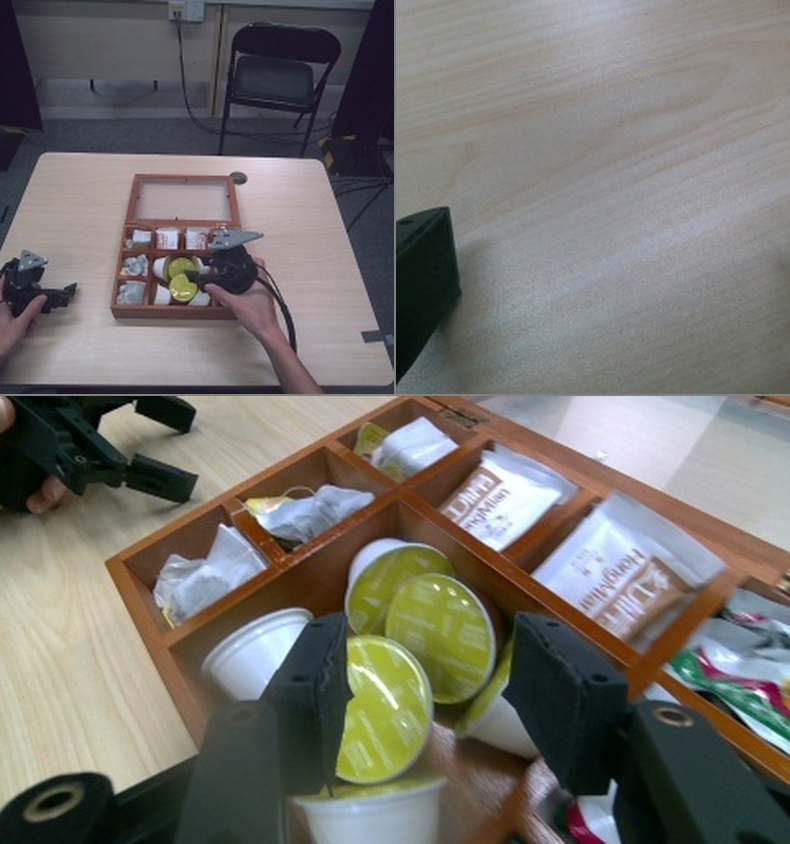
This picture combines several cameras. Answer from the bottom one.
Measured point to point, the yellow-lidded white pod at (388, 709) and the spot at (580, 584) are 3.7 inches apart.
Looking through the camera, the yellow-lidded white pod at (388, 709) is about 5.7 inches away.
The spot at (730, 709) has a depth from the camera of 4.9 inches.
In this image, the depth of the spot at (473, 811) is roughly 6.2 inches.
The range from the camera to the spot at (316, 595) is 7.7 inches.
Of the spot at (335, 490) and the spot at (606, 684), the camera is farther from the spot at (335, 490).
The camera is separated from the spot at (122, 764) by 7.4 inches.
